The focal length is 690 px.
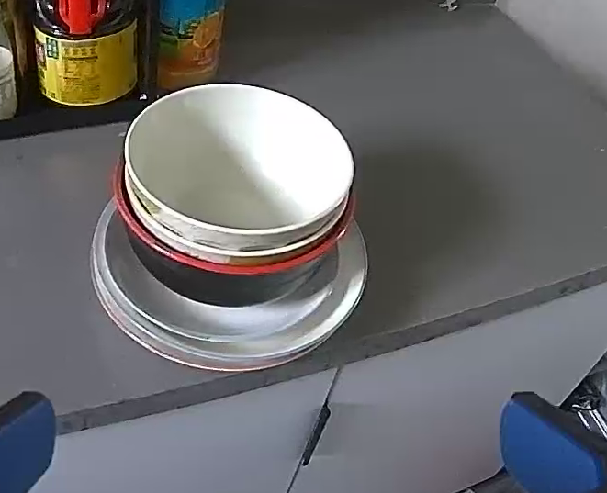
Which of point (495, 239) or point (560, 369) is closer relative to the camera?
point (495, 239)

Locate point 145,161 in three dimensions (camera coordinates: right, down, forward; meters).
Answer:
(-0.109, -0.059, 0.463)

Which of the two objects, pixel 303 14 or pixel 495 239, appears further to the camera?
pixel 303 14

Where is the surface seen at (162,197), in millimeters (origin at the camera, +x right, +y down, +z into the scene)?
(-102, -35, 484)

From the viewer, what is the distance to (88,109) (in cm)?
62.4

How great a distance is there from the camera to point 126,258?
47.8 centimetres

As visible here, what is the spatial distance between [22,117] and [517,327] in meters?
0.529

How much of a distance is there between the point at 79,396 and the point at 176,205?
0.156 metres

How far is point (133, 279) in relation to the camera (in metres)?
0.468

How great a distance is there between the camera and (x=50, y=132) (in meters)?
0.626

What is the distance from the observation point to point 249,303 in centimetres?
46.2

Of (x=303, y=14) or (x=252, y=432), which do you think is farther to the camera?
(x=303, y=14)

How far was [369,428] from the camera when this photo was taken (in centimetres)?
70.8

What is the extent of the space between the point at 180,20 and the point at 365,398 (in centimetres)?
40.8

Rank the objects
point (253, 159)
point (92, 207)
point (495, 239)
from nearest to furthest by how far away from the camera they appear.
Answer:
1. point (253, 159)
2. point (92, 207)
3. point (495, 239)

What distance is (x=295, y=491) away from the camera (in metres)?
0.778

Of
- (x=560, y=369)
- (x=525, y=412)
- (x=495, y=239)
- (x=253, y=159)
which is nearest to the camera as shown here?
(x=525, y=412)

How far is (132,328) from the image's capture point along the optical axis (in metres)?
0.455

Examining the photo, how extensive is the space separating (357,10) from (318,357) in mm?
553

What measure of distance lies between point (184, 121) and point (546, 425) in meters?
0.418

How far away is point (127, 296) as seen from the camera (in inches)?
18.10

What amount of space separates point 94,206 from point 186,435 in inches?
8.36

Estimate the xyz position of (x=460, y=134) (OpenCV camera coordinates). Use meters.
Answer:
(0.175, -0.124, 0.739)
